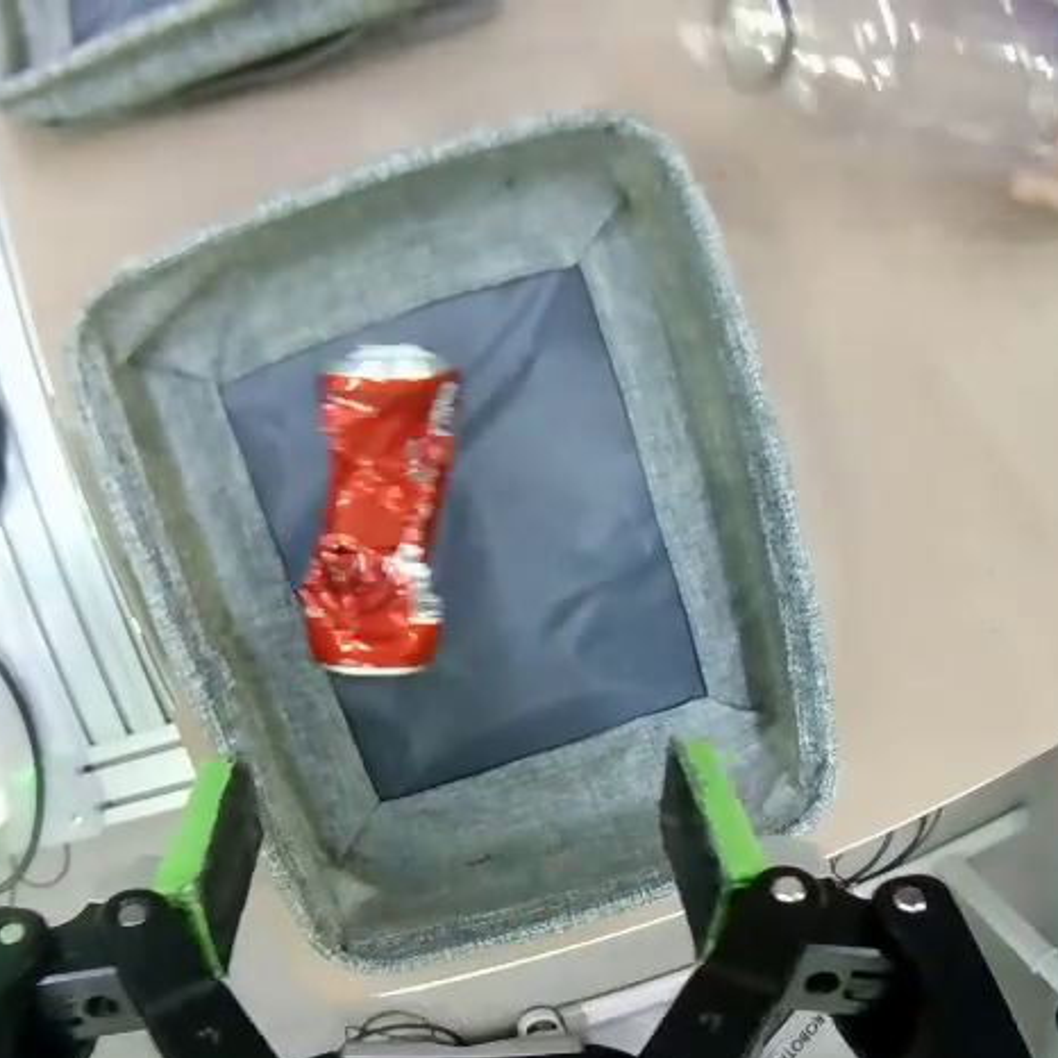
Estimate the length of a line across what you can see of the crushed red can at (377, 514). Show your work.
Real size: about 12.3 cm
Opposite edges: (366, 672), (389, 346)
Apparent size = sqrt((389 - 366)^2 + (672 - 346)^2) = 327 px
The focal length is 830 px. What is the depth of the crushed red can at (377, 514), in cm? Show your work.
Distance = focal length * real size / apparent size = 830 * 12.3 / 327 = 31.2 cm
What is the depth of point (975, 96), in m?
0.318
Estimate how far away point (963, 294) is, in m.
0.341
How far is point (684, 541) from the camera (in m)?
0.346
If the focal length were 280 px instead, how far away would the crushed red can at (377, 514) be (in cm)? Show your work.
Distance = focal length * real size / apparent size = 280 * 12.3 / 327 = 10.5 cm
